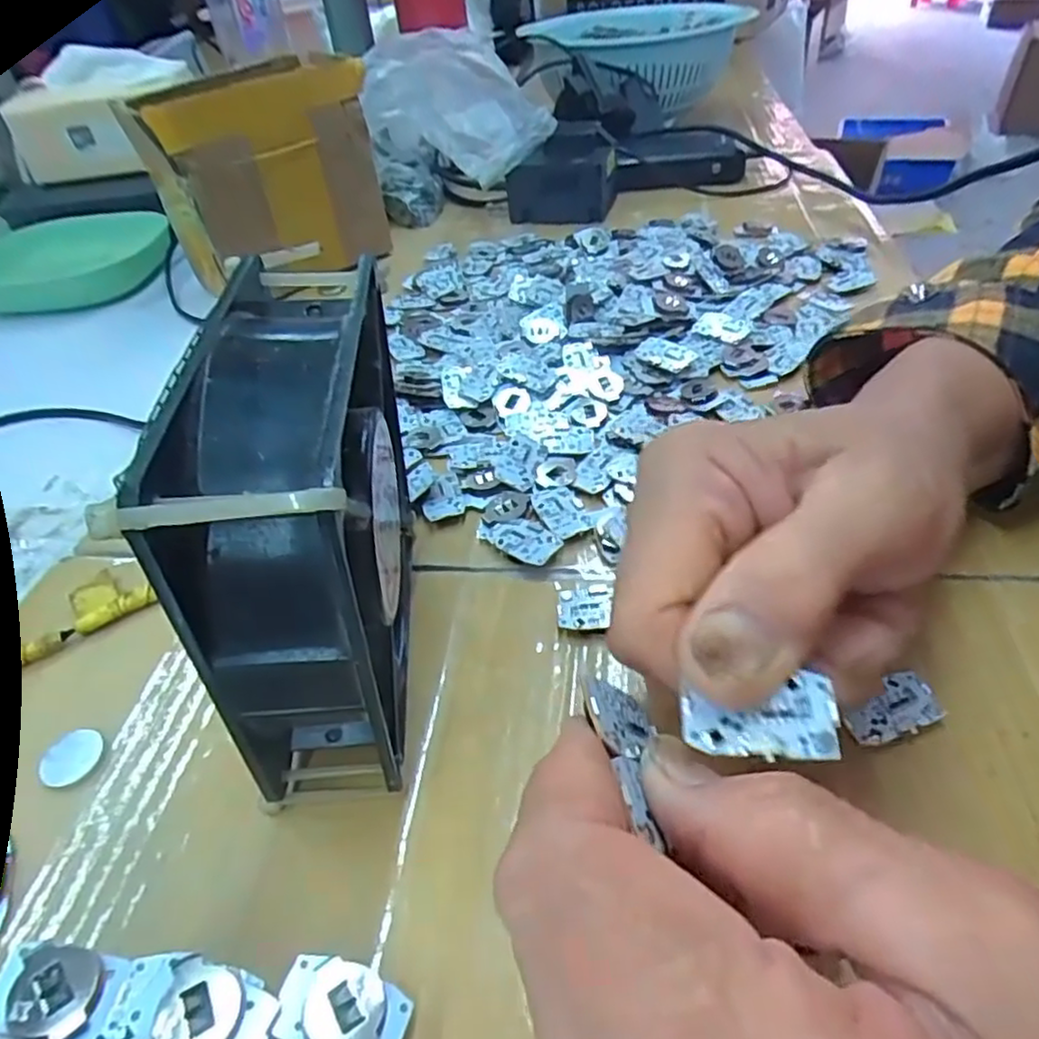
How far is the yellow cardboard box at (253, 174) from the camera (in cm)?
46.0
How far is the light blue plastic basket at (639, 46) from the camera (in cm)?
70.5
